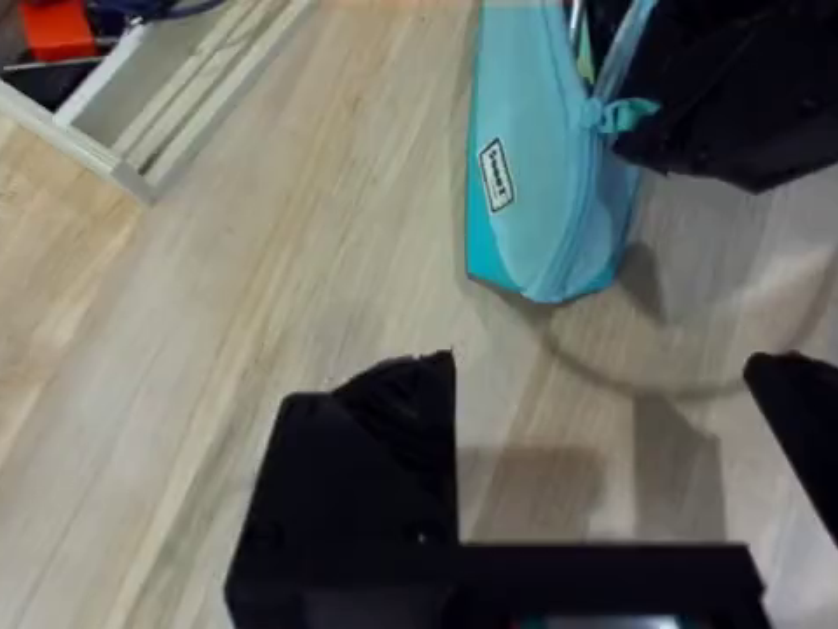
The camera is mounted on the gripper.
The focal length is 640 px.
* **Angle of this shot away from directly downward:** 15 degrees
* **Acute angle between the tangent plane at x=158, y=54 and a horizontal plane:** 87 degrees
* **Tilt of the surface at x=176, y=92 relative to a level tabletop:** 18 degrees
